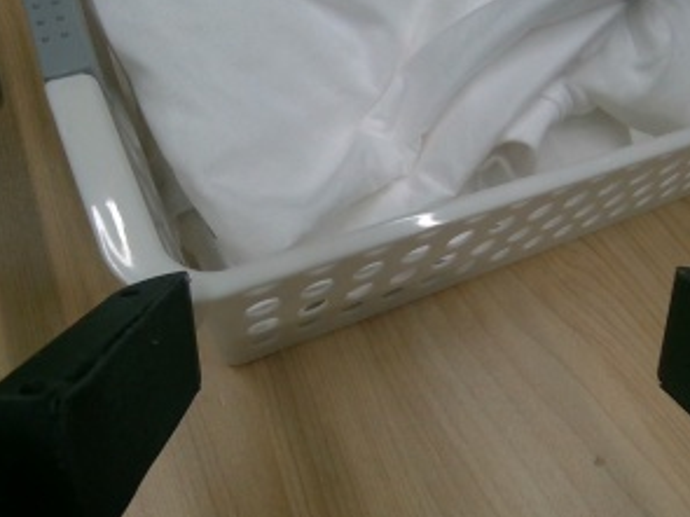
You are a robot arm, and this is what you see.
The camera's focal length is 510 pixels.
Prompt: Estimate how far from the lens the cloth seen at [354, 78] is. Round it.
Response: ~18cm.

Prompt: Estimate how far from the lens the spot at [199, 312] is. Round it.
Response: ~10cm.

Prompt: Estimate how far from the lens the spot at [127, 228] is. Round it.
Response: ~11cm.

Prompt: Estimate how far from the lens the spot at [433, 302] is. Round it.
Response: ~20cm.

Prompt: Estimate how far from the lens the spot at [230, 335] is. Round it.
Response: ~14cm.

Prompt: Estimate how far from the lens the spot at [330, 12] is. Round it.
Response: ~18cm.

